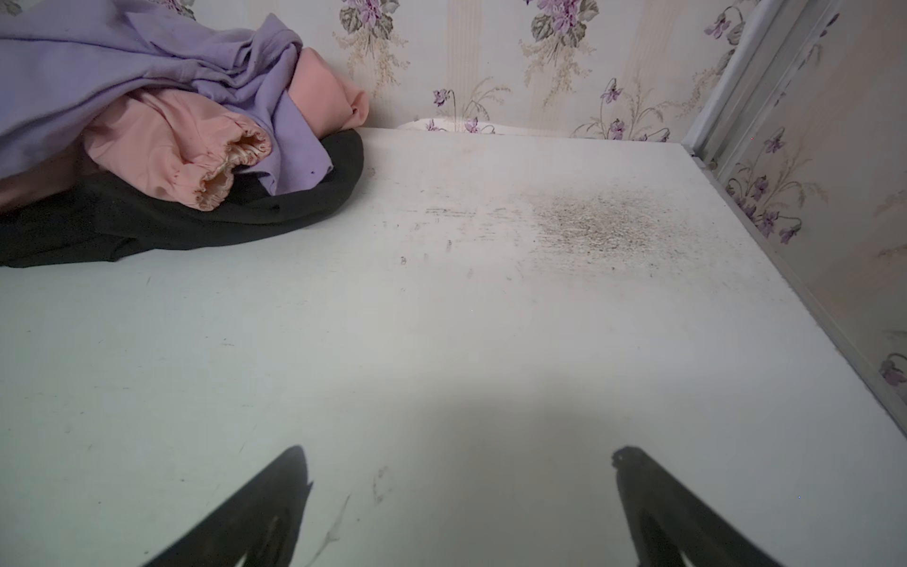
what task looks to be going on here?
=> Probably handling or sorting the pile, though the gripper isn't holding anything yet.
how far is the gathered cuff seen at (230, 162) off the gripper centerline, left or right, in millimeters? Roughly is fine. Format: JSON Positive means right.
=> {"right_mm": -168}
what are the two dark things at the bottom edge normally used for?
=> They're gripper fingers, used for grasping and holding objects.
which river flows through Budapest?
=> the Danube
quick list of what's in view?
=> crumpled fabric items, white tabletop, floral wallpaper, gripper fingers
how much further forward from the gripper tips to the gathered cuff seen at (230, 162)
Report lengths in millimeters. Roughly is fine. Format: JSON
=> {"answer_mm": 190}
